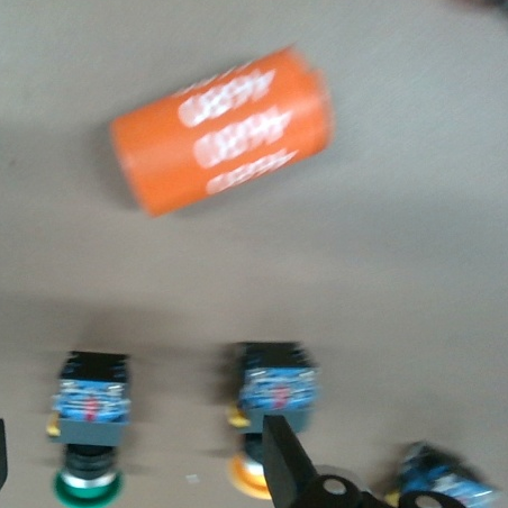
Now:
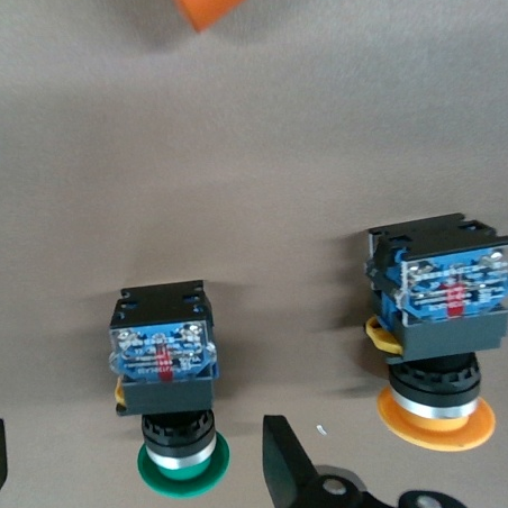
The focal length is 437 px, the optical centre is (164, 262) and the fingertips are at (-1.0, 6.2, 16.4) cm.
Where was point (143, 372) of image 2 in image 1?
[75, 412]
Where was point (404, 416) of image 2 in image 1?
[244, 475]
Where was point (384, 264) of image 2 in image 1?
[246, 367]
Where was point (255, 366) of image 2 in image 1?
[152, 423]
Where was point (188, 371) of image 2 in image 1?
[107, 416]
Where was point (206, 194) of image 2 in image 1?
[140, 300]
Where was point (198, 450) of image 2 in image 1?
[101, 475]
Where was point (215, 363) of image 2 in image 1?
[127, 414]
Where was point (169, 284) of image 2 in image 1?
[105, 354]
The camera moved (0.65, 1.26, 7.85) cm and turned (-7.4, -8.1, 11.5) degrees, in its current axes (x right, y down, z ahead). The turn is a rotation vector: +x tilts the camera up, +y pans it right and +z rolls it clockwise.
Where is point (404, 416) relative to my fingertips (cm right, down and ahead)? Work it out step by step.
In image 1: (244, 475)
Lens distortion: small
Without the rotation = (244, 475) rotated by (7.4, 8.1, -11.5) degrees = (339, 391)
Disparity in x = 339 - 404 = -65 px
Pixels from centre = 339 - 164 = 175 px
Depth = (focal length × move right - pixels from centre × move ahead) / disparity = (437 × 0.65 - 175 × 7.85) / (-65) = (284.05 - 1373.75) / (-65) = -1089.7 / (-65) = 16.8 cm
Right of the camera = (x - centre x) × depth / focal length = (404 - 164) × 16.8 / 437 = 9.2 cm
Down from the camera = (y - centre y) × depth / focal length = (416 - 262) × 16.8 / 437 = 5.9 cm
Offset = (right, down, depth) - fingertips = (9.2, 5.9, 16.8) - (-1.0, 6.2, 16.4) = (10.2, -0.3, 0.4) cm
Between the fingers? no
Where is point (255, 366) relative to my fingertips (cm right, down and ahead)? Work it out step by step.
In image 1: (152, 423)
Lens distortion: small
Without the rotation = (152, 423) rotated by (7.4, 8.1, -11.5) degrees = (239, 356)
Disparity in x = 239 - 255 = -16 px
Pixels from centre = 239 - 164 = 75 px
Depth = (focal length × move right - pixels from centre × move ahead) / disparity = (437 × 0.65 - 75 × 7.85) / (-16) = (284.05 - 588.75) / (-16) = -304.7 / (-16) = 19.0 cm
Right of the camera = (x - centre x) × depth / focal length = (255 - 164) × 19.0 / 437 = 4.0 cm
Down from the camera = (y - centre y) × depth / focal length = (366 - 262) × 19.0 / 437 = 4.5 cm
Offset = (right, down, depth) - fingertips = (4.0, 4.5, 19.0) - (-1.0, 6.2, 16.4) = (5.0, -1.7, 2.6) cm
Between the fingers? no
